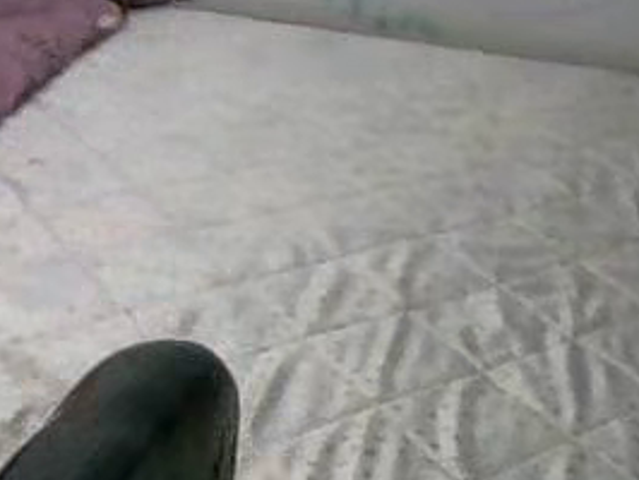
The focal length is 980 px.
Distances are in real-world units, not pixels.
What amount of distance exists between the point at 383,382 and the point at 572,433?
14.2 cm

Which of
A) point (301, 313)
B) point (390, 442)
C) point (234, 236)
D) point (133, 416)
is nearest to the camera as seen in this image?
point (133, 416)

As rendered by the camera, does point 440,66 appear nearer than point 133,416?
No

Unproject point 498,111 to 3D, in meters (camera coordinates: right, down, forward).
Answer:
(0.213, -0.152, 1.173)

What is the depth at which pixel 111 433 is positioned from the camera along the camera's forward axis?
0.081 metres

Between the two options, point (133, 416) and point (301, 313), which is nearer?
point (133, 416)

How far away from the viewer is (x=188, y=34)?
1.350 meters

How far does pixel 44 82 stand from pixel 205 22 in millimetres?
284

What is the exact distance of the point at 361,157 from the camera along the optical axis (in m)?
1.050

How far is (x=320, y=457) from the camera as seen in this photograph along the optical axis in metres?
0.646

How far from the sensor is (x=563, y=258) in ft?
2.895

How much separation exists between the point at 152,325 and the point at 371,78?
1.878ft

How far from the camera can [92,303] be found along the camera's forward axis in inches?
31.62

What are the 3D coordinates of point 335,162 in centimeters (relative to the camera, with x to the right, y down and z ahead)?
(1.9, -7.8, 103.6)

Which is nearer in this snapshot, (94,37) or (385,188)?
(385,188)

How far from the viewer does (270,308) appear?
79.9 centimetres

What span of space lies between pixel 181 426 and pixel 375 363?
65.6 cm

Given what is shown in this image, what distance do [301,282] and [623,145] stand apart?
47.2 centimetres

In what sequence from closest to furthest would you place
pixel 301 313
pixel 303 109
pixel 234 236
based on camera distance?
pixel 301 313
pixel 234 236
pixel 303 109

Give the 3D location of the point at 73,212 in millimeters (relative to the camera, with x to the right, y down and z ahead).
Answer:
(-212, -21, 928)

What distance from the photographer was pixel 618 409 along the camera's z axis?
2.279ft

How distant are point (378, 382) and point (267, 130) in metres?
0.448

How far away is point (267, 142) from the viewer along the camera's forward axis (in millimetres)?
1070
